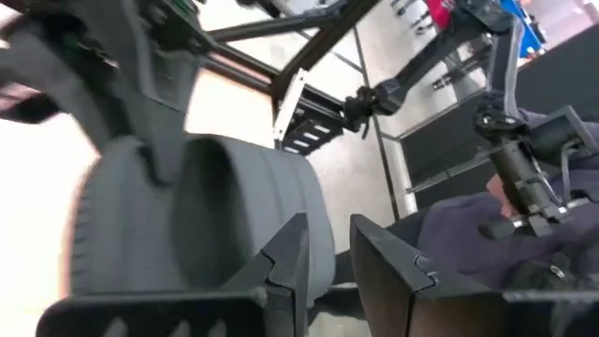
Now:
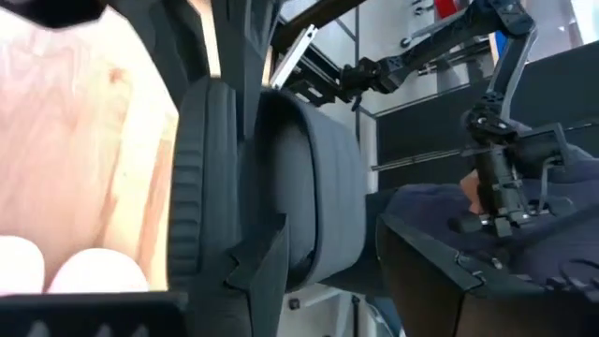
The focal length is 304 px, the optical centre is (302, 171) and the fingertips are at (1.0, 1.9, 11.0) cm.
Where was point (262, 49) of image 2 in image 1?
[180, 102]
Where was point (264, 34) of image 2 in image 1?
[181, 90]
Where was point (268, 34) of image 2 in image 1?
[188, 89]
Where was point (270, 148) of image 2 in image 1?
[224, 189]
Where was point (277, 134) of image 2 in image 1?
[225, 174]
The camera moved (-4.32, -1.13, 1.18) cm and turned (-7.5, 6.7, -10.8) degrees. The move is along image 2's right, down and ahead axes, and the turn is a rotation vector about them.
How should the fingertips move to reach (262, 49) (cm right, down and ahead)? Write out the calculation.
Same point in image 1: (180, 102)
Lens distortion: small
With the camera's turn undone = (180, 102) rotated by (7.5, -6.7, 10.8) degrees = (151, 26)
Shift in x = 151 − 262 = -111 px
Pixels from centre = 151 − 302 = -151 px
Depth = (focal length × move right − pixels from centre × move ahead) / shift = (304 × (-4.32) − (-151) × 1.18) / (-111) = (-1313.28 − (-178.18)) / (-111) = -1135.1 / (-111) = 10.2 cm
Right of the camera = (x − centre x) × depth / focal length = (262 − 302) × 10.2 / 304 = -1.3 cm
Down from the camera = (y − centre y) × depth / focal length = (49 − 171) × 10.2 / 304 = -4.1 cm
From the fingertips = (right, down, depth) − fingertips = (-1.3, -4.1, 10.2) − (1.0, 1.9, 11.0) = (-2.3, -6.0, -0.8) cm
Between the fingers? no
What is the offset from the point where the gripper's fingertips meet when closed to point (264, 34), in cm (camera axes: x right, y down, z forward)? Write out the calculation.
Same point in image 1: (181, 90)
Lens distortion: small
With the camera's turn undone = (181, 90) rotated by (7.5, -6.7, 10.8) degrees = (154, 12)
Shift in x = 154 − 264 = -110 px
Pixels from centre = 154 − 302 = -148 px
Depth = (focal length × move right − pixels from centre × move ahead) / shift = (304 × (-4.32) − (-148) × 1.18) / (-110) = (-1313.28 − (-174.64)) / (-110) = -1138.64 / (-110) = 10.4 cm
Right of the camera = (x − centre x) × depth / focal length = (264 − 302) × 10.4 / 304 = -1.3 cm
Down from the camera = (y − centre y) × depth / focal length = (34 − 171) × 10.4 / 304 = -4.7 cm
From the fingertips = (right, down, depth) − fingertips = (-1.3, -4.7, 10.4) − (1.0, 1.9, 11.0) = (-2.3, -6.6, -0.6) cm
Between the fingers? no
